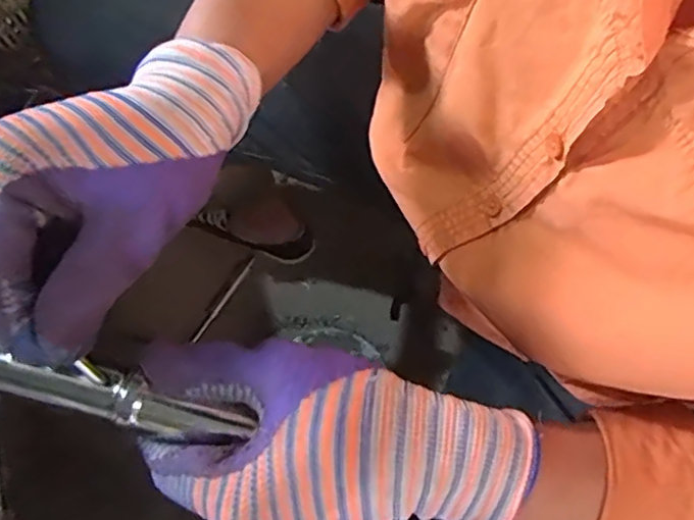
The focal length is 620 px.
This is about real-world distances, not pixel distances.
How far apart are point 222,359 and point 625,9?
0.620ft

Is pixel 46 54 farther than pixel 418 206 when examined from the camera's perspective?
Yes

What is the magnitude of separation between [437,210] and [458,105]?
2.63 inches

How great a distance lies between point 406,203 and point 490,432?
0.161m

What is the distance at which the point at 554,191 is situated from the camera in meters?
0.265

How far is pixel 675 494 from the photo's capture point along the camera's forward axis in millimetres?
250

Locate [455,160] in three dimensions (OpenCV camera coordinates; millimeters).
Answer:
(57, -52, 322)

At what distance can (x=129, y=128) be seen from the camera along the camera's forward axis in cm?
24.1

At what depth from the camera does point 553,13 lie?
0.761 ft

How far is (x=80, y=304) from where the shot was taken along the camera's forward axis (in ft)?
0.758

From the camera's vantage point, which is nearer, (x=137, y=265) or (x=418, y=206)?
(x=137, y=265)

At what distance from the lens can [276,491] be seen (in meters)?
0.220

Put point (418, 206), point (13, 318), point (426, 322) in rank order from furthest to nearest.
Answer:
point (426, 322)
point (418, 206)
point (13, 318)

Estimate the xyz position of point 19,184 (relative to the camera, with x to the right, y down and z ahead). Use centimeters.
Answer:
(-11.1, -2.6, 22.1)

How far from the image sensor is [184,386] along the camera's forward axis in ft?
0.805

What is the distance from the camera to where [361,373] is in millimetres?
240

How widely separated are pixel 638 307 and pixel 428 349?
66.5 centimetres

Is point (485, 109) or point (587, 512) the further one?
point (485, 109)

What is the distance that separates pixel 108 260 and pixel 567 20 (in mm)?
192

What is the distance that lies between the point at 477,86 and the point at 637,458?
17.6 centimetres

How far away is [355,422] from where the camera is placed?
22.7cm

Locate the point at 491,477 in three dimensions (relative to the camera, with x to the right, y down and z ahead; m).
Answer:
(0.055, 0.083, 0.235)

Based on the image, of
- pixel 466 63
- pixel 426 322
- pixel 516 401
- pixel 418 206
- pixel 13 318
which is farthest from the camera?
pixel 426 322
